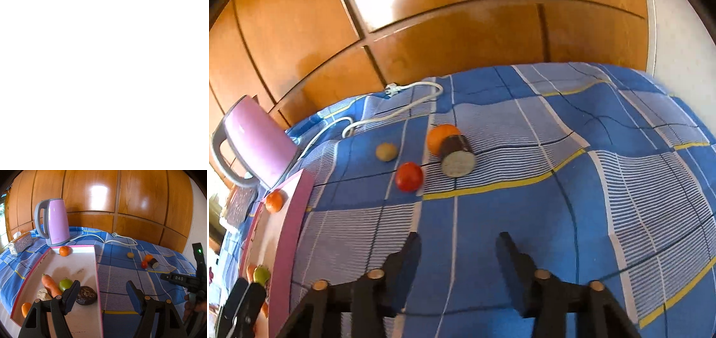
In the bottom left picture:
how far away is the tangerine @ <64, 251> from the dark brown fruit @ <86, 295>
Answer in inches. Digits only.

7.5

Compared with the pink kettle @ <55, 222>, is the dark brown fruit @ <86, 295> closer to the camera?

Yep

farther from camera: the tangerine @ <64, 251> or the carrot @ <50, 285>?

tangerine

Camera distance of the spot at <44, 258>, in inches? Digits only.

8.9

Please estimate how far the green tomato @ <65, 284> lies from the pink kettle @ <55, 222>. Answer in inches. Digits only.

11.8

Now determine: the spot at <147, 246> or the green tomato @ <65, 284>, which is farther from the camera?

spot at <147, 246>

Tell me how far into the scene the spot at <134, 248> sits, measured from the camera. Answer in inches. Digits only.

15.3

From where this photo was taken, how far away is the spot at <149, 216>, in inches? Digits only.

16.3

